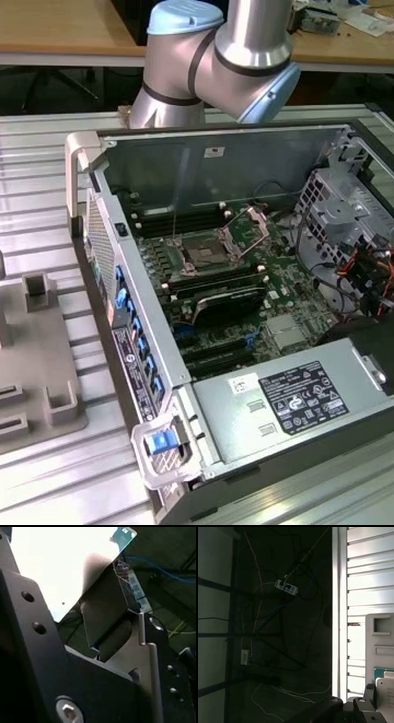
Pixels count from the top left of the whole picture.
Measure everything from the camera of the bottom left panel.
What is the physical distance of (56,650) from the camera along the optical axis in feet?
0.271

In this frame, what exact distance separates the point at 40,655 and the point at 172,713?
0.124 ft

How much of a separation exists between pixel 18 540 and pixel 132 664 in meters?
0.068

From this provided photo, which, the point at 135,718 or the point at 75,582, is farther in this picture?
the point at 75,582

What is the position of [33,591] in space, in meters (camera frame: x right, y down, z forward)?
(-0.017, -0.009, 0.095)

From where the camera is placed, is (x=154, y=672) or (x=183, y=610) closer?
(x=154, y=672)

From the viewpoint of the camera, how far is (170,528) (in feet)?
4.298

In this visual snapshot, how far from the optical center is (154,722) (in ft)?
0.290

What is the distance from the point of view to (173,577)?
1.403 metres

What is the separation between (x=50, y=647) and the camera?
0.268 ft

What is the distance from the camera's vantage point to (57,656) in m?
0.081

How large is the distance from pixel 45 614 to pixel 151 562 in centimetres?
133.2

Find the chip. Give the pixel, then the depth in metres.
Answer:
(68,539), 0.149 metres

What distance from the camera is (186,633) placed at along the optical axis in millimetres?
1664

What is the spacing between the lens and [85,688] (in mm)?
91

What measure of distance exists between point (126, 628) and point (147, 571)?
1306 millimetres

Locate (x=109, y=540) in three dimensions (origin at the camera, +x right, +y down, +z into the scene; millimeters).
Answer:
(4, -36, 156)

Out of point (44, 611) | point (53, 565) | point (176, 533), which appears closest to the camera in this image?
point (44, 611)
